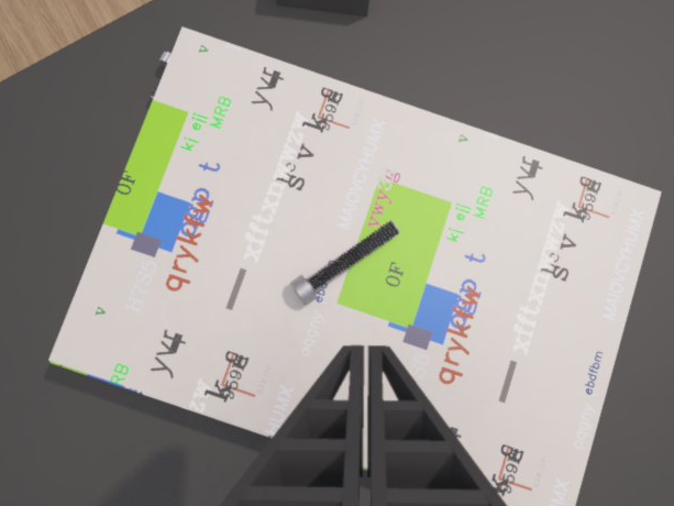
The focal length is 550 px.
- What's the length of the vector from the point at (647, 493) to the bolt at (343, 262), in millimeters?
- Around 195 mm
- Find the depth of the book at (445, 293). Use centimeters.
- Around 24.6 cm
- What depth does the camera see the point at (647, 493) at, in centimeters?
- Around 27.0 cm
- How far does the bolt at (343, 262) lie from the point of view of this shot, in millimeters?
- Around 238 mm
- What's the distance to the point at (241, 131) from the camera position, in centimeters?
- Around 25.3 cm
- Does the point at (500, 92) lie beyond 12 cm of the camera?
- Yes
